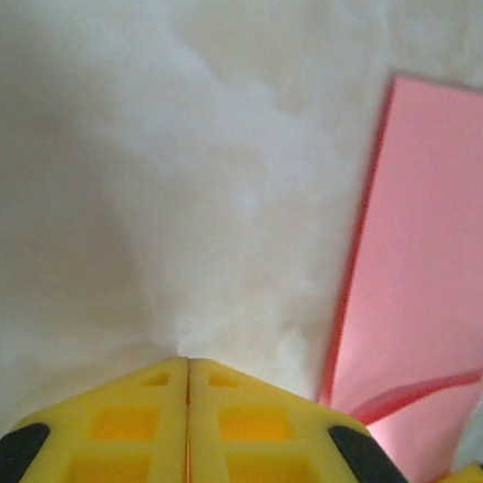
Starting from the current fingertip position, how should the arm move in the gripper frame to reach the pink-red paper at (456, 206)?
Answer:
right: 0.082m, up: 0.018m and forward: 0.053m
